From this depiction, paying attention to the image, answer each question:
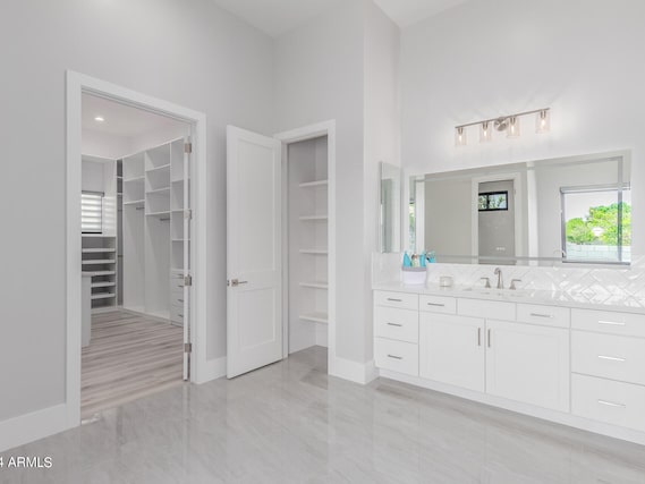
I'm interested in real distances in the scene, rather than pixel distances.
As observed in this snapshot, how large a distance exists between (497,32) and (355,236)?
215 centimetres

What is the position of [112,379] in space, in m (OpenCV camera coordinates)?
(-1.89, 1.24, 3.45)

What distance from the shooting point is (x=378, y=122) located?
348 cm

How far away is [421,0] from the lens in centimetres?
338

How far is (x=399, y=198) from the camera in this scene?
3.70 meters

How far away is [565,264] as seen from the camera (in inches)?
112

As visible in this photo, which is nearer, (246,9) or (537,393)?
(537,393)

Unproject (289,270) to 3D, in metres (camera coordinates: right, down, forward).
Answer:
(-0.36, 0.31, 4.16)

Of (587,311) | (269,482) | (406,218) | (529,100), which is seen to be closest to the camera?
(269,482)

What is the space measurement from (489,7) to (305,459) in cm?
382

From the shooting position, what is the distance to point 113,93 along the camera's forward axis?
279 cm

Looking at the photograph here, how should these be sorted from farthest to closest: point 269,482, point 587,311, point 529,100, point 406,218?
point 406,218
point 529,100
point 587,311
point 269,482

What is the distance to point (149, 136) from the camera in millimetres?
6500

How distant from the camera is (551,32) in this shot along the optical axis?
2.91 metres

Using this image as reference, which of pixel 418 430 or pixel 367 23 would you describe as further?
pixel 367 23

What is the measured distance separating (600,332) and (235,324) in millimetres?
2773

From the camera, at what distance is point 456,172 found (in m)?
3.41

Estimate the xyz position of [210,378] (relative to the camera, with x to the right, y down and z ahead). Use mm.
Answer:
(-997, 1213, 3380)

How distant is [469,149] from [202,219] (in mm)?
2481

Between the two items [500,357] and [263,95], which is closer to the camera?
[500,357]

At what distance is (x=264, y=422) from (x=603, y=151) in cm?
312

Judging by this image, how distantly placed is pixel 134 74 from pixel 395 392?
3.24 meters

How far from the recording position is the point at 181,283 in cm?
554
